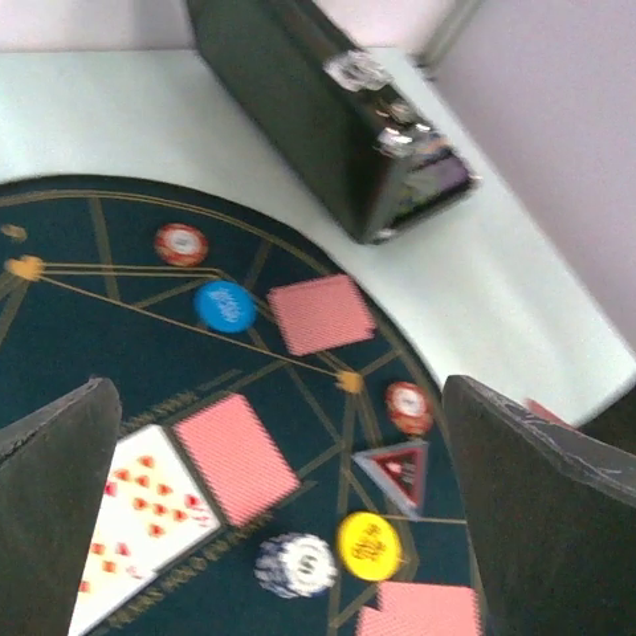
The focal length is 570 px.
Operator: whats the distance to the triangular marker @ column 394, row 464 from the gripper fingers
(Unit: centimeters) Tell me briefly.
Robot: About 36.5cm.
Operator: Do you know how far the fingertips are from the red chip @ column 179, row 241 (centimeters)? Tell me briefly.
Robot: It measures 38.9cm.
Operator: How much space is there between your fingertips and the yellow disc @ column 367, row 535 (centimeters)? Tell me briefly.
Robot: Looks like 34.2cm.
